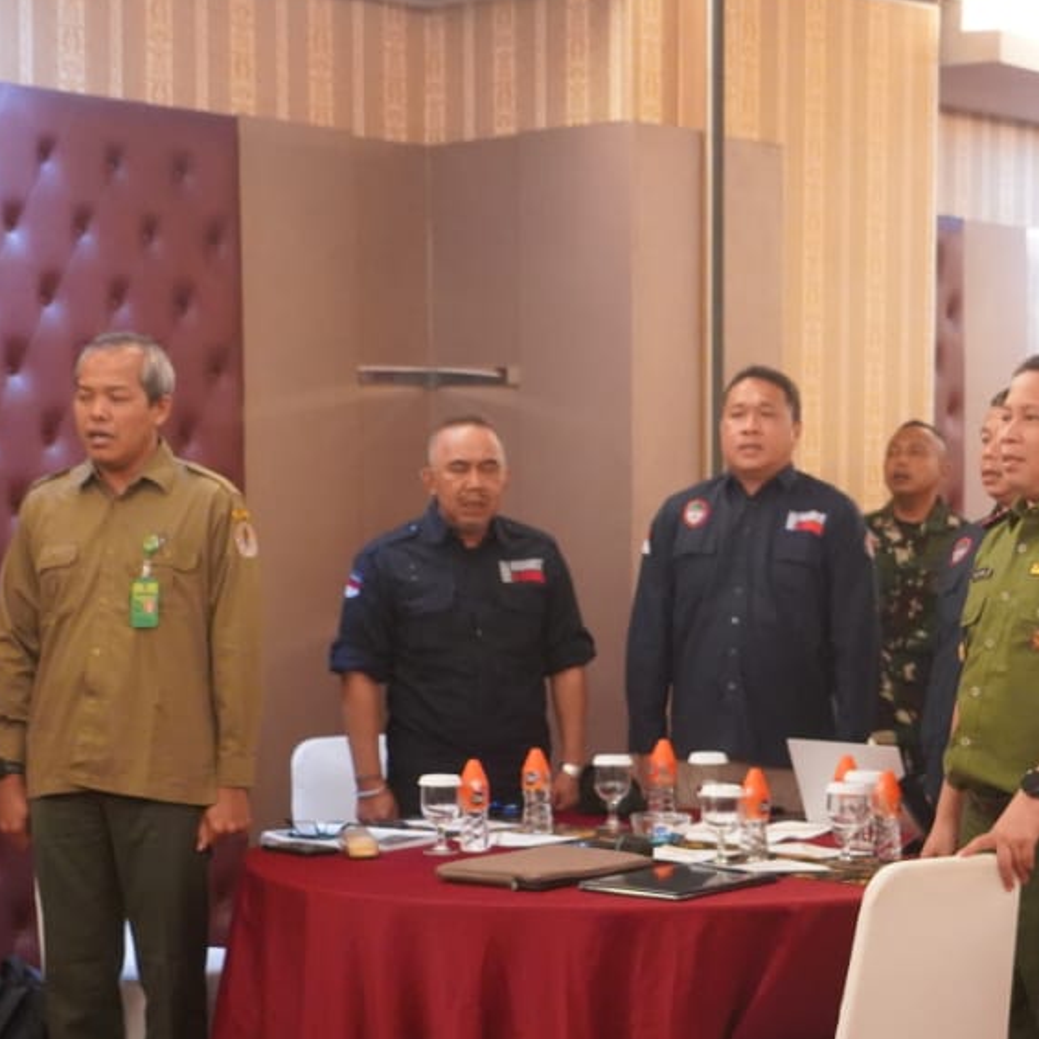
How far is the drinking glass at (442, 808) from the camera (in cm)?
476.2
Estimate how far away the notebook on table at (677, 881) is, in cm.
402.3
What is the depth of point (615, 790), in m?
4.684
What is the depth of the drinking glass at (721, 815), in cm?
457.0
